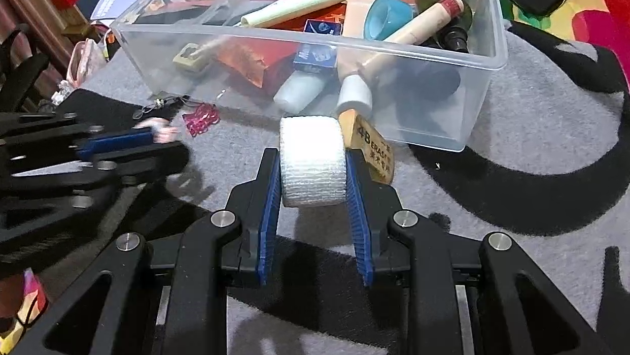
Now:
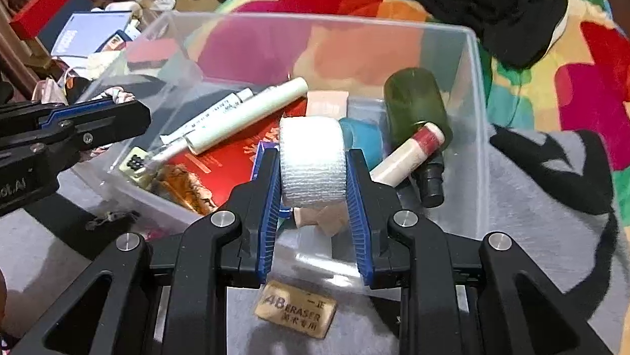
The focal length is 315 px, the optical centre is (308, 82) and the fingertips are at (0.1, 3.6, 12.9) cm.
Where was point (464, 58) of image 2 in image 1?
out of view
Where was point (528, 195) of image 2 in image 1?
[544, 67]
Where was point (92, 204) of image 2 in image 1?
[141, 99]
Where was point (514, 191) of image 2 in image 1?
[532, 65]
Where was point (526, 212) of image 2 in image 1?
[545, 83]
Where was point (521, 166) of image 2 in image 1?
[537, 47]
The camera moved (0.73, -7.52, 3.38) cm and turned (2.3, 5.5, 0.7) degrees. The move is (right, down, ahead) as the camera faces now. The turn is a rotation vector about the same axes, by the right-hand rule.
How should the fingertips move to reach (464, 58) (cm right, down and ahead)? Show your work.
Same point in image 1: out of view, so can't triangulate
Depth ≈ 18.1 cm
Right of the camera ≈ 9.9 cm
Down from the camera ≈ -1.5 cm
From the fingertips = (right, down, depth) - fingertips = (9.9, -1.5, 18.1) - (0.1, 3.6, 12.9) = (9.8, -5.1, 5.2) cm
Between the fingers? no
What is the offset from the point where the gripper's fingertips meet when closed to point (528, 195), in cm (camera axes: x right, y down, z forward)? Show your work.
Same point in image 1: (544, 67)
Lens distortion: too large to triangulate
Depth ≈ 15.2 cm
Right of the camera ≈ 13.8 cm
Down from the camera ≈ 7.1 cm
From the fingertips = (right, down, depth) - fingertips = (13.8, 7.1, 15.2) - (0.1, 3.6, 12.9) = (13.7, 3.5, 2.3) cm
Between the fingers? no
